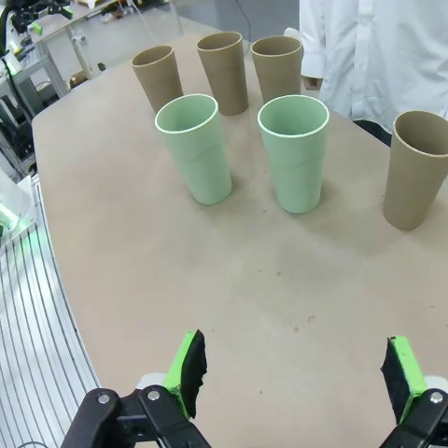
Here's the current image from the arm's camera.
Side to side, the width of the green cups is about 73 mm.
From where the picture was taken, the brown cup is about 356 mm away.
